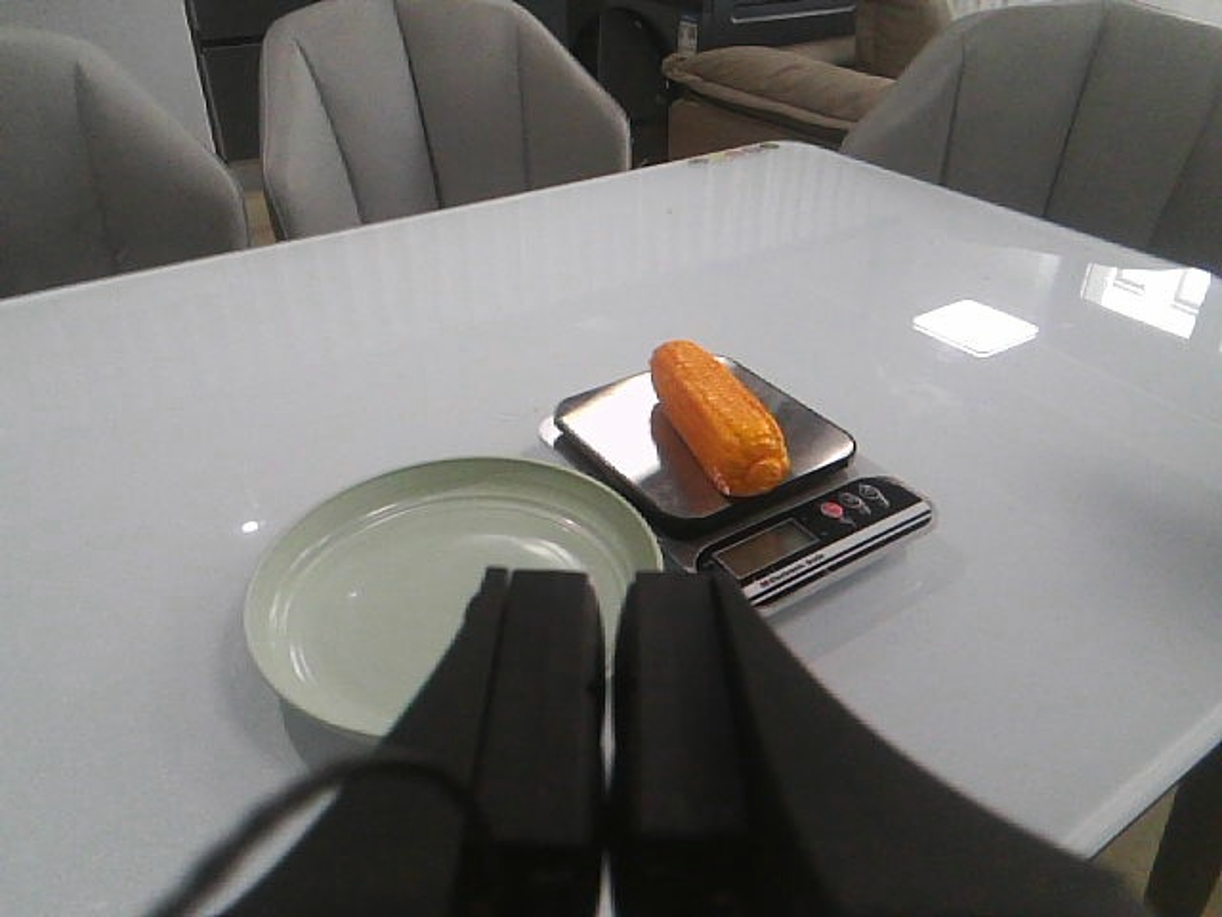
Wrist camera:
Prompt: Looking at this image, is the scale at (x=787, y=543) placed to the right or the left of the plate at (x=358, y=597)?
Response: Right

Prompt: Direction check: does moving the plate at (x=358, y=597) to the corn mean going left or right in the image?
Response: Right

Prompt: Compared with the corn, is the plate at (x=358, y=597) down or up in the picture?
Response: Down

